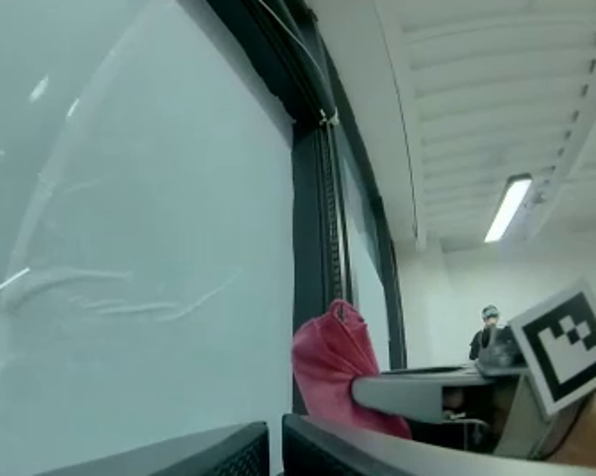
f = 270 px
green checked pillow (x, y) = green checked pillow not found
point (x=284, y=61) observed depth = 20.3 in
